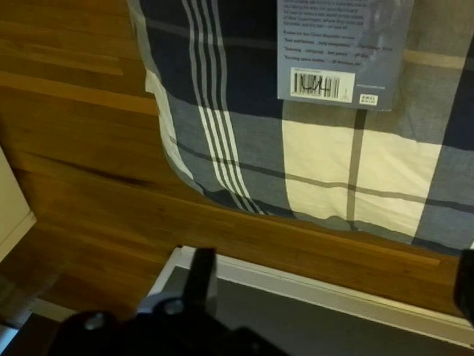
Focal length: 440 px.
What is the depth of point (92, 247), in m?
2.38
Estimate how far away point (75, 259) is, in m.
2.56
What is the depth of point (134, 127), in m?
1.55
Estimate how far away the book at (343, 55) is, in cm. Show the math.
Actual size ≈ 11.1 cm
Edge pixels: (277, 55), (402, 55)
Apparent size = 402 − 277 = 125 px
Distance from the camera = focal length × actual size / apparent size = 440 × 11.1 / 125 = 39.1 cm
